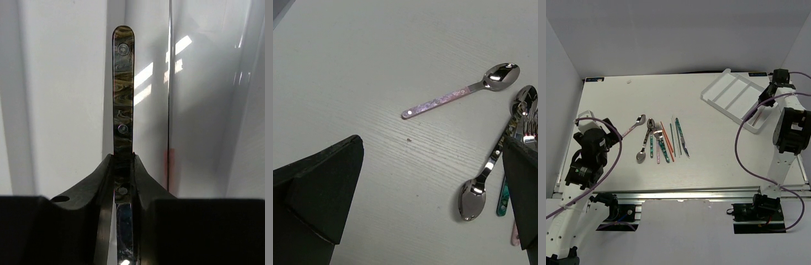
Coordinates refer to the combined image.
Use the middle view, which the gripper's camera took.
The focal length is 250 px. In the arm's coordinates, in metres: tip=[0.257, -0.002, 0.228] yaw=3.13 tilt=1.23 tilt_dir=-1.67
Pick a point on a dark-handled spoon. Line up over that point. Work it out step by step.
Dark-handled spoon: pixel (494, 156)
Where the gripper would land: (397, 176)
Gap right in the image ≈ 0.143 m
Gap up in the image ≈ 0.034 m
Image right, in the arm's axes = (cos(yaw), sin(yaw)) = (cos(3.13), sin(3.13)) = (-1.000, 0.012)
Image up, in the arm's axes = (-sin(yaw), cos(yaw)) = (-0.012, -1.000)
Move = gap right · image right + gap up · image up = 0.143 · (-1.000, 0.012) + 0.034 · (-0.012, -1.000) = (-0.143, -0.032) m
New position = tip + move = (0.257, -0.002) + (-0.143, -0.032) = (0.114, -0.034) m
Length of the move = √((-0.143)² + (-0.032)²) = 0.147 m
Lined up already (within 0.02 m)? 0.147 ≥ 0.02, so no
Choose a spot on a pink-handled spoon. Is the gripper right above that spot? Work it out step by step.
Pink-handled spoon: pixel (458, 92)
Where the gripper would land: (397, 176)
Gap right in the image ≈ 0.087 m
Gap up in the image ≈ 0.133 m
Image right, in the arm's axes = (cos(yaw), sin(yaw)) = (cos(3.13), sin(3.13)) = (-1.000, 0.012)
Image up, in the arm's axes = (-sin(yaw), cos(yaw)) = (-0.012, -1.000)
Move = gap right · image right + gap up · image up = 0.087 · (-1.000, 0.012) + 0.133 · (-0.012, -1.000) = (-0.089, -0.132) m
New position = tip + move = (0.257, -0.002) + (-0.089, -0.132) = (0.168, -0.134) m
Length of the move = √((-0.089)² + (-0.132)²) = 0.159 m
Lined up (within 0.02 m)? 0.159 ≥ 0.02, so no
